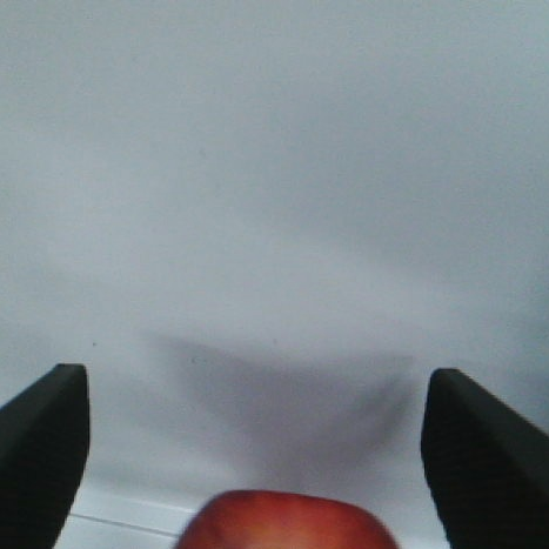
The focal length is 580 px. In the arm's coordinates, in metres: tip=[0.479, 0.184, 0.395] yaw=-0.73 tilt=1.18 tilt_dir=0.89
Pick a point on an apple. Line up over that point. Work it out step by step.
Apple: at (286, 530)
Where the gripper would land: (274, 507)
Offset right in the picture ≈ 0.003 m
Offset up in the picture ≈ -0.007 m
Picture right, in the arm's axes = (cos(yaw), sin(yaw)) = (cos(-0.73), sin(-0.73)) = (0.745, -0.667)
Picture up, in the arm's axes = (-sin(yaw), cos(yaw)) = (0.667, 0.745)
Move = offset right × picture right + offset up × picture up = 0.003 × (0.745, -0.667) + (-0.007) × (0.667, 0.745) = (-0.002, -0.007) m
Target = tip + move = (0.479, 0.184) + (-0.002, -0.007) = (0.477, 0.177) m
Distance to move = √((-0.002)² + (-0.007)²) = 0.007 m
Lined up to begin with (within 0.02 m)? 0.007 < 0.02, so yes
